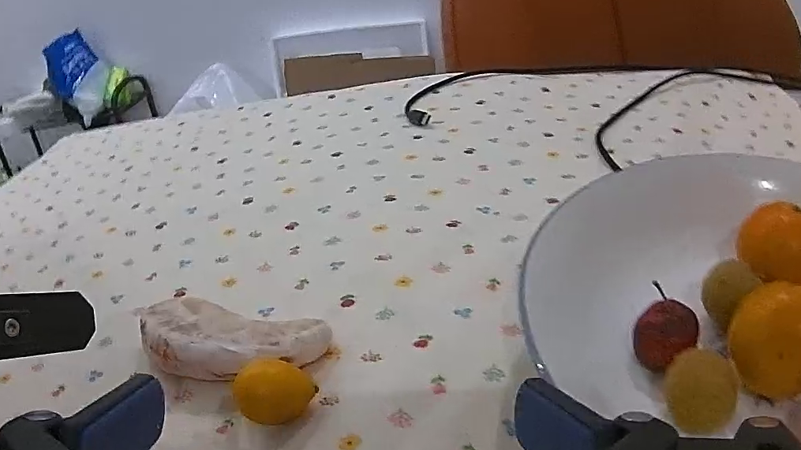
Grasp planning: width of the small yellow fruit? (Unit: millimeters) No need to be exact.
28mm

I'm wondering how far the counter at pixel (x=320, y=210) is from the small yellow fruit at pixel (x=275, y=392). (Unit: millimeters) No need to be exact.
154mm

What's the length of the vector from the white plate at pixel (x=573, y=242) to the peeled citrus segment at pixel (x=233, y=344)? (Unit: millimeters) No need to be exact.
136mm

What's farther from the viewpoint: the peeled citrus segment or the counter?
The counter

